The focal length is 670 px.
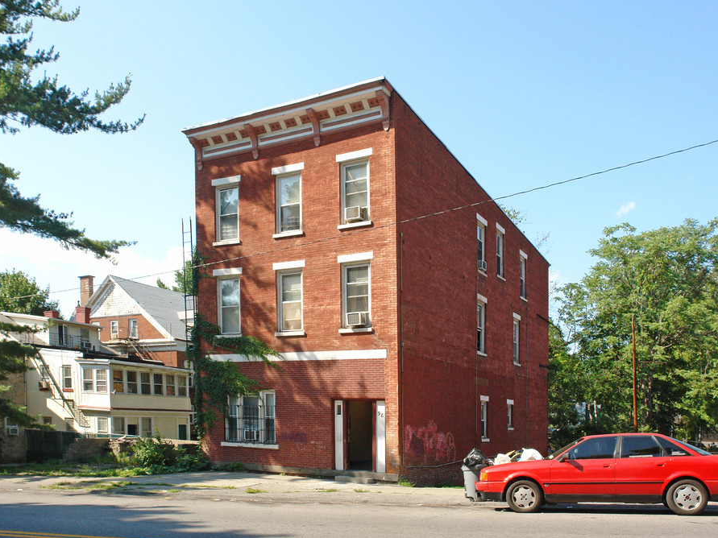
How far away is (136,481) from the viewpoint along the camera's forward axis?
1871 centimetres

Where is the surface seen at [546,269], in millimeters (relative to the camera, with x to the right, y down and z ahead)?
(10508, 19, 37115)

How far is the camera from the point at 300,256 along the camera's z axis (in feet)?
69.3

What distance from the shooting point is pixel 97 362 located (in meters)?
37.0

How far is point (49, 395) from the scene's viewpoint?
38604mm

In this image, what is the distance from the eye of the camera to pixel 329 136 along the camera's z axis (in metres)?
20.9

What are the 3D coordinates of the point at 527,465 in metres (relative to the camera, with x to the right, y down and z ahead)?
(3.24, 3.78, 12.73)

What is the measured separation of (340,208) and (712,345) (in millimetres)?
29182

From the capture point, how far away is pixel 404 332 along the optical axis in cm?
1942

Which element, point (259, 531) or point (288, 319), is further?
point (288, 319)

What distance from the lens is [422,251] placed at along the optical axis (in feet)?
69.0

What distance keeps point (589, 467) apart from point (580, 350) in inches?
1337

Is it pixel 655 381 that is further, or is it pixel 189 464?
pixel 655 381

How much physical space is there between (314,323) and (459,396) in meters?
6.23

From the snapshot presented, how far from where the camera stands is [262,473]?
20.5m

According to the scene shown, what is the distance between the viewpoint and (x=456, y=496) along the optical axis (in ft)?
50.9

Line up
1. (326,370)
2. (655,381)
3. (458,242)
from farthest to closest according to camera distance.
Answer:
1. (655,381)
2. (458,242)
3. (326,370)

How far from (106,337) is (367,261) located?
3927 centimetres

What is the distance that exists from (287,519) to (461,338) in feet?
44.5

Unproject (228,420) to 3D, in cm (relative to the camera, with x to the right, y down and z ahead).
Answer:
(-429, 496, 2188)

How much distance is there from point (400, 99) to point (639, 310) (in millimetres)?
28392

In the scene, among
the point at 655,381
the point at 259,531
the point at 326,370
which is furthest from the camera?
the point at 655,381

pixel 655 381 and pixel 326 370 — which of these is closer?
pixel 326 370
